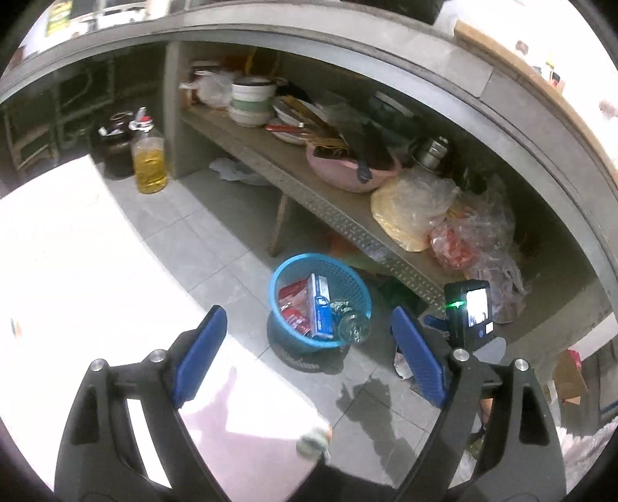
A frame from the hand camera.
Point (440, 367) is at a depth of seven centimetres.
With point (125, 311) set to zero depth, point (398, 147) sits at fifty-three centimetres.
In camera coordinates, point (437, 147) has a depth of sixty-two centimetres.
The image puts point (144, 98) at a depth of ninety-one centimetres.
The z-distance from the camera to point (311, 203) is fifty-seven centimetres.
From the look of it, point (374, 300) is eighty-three centimetres from the camera.
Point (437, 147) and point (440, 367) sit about seventy-five centimetres from each other.
